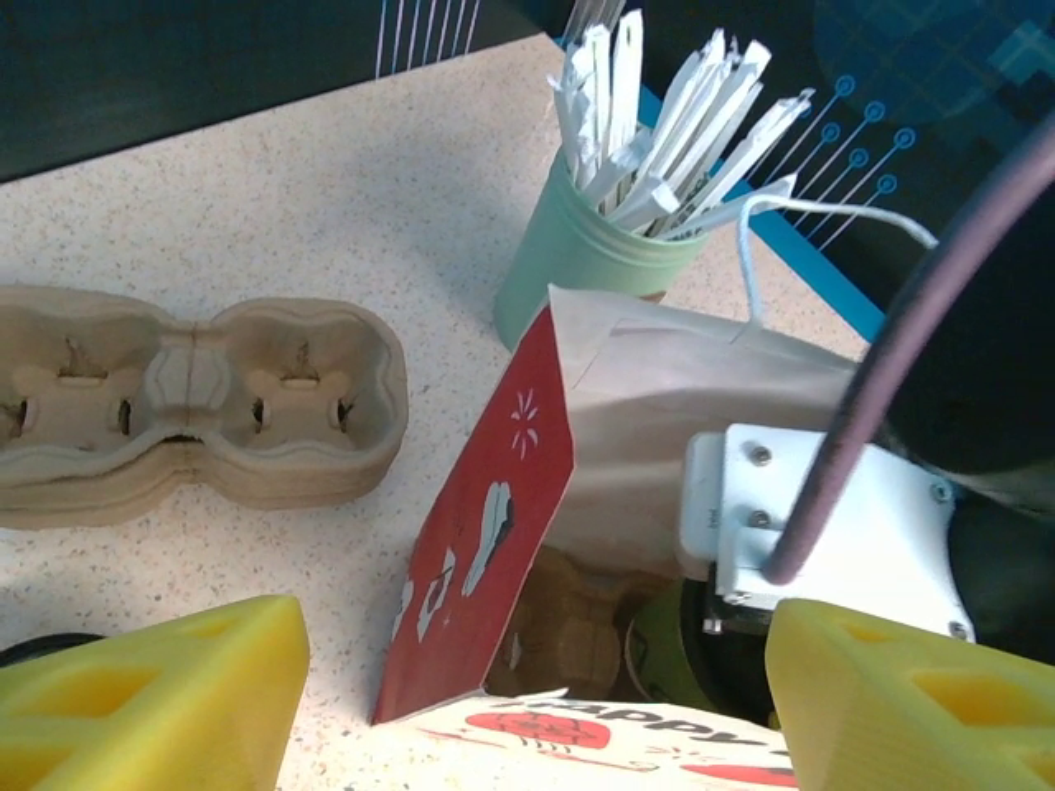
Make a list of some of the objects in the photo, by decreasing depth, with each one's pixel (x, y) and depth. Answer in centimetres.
1. green cup: [567, 243]; 38.7 cm
2. cardboard cup carrier: [109, 404]; 32.7 cm
3. red paper bag: [574, 490]; 31.2 cm
4. green cup: [670, 656]; 28.6 cm
5. black round object: [729, 666]; 25.4 cm
6. black round object: [976, 406]; 10.7 cm

